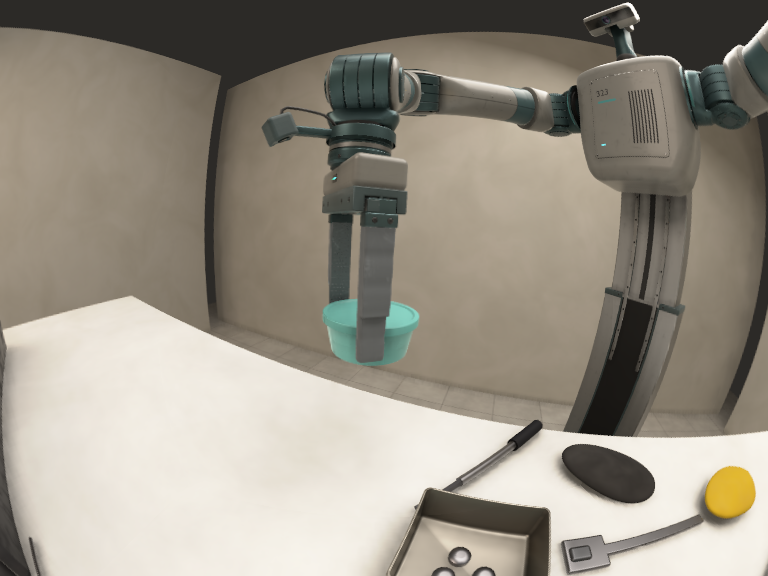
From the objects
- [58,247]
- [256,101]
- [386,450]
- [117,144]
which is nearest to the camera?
[386,450]

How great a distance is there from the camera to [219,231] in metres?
2.512

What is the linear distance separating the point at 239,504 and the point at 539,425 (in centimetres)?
46.3

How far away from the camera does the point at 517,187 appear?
150.4 centimetres

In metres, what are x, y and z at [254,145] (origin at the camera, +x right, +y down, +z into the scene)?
(-1.136, -1.250, 2.175)

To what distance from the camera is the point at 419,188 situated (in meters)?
1.730

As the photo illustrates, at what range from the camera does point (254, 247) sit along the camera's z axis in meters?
2.347

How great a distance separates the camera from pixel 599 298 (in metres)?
1.415

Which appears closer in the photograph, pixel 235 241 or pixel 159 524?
pixel 159 524

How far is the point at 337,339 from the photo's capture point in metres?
0.285

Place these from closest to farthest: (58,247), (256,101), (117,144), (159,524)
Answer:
(159,524) < (58,247) < (117,144) < (256,101)

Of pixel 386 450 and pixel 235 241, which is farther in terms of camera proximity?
pixel 235 241

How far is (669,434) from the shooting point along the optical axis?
1.054 m

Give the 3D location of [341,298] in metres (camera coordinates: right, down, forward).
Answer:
(-0.052, 0.013, 0.352)

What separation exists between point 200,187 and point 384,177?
258.9 centimetres

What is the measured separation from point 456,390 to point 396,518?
5.539 feet

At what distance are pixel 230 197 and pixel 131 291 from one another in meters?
1.247

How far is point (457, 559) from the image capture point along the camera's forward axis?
0.196 meters

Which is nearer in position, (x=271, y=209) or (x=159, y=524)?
(x=159, y=524)

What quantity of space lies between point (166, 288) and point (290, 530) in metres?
2.418

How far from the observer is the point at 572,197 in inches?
54.52

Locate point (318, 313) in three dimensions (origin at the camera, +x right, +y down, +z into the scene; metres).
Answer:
(-0.502, 0.196, 2.194)

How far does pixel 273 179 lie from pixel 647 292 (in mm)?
2428
